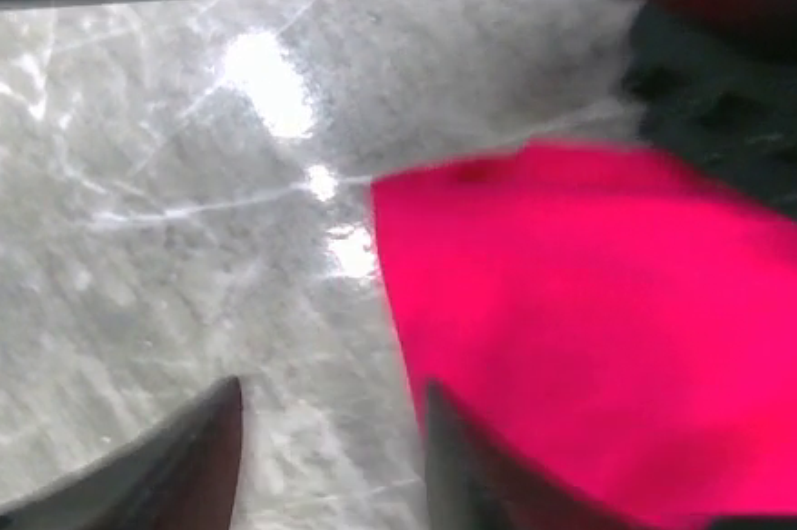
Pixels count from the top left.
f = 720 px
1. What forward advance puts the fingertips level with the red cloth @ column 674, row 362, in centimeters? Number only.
3.1
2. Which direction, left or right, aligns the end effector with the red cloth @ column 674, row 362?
right
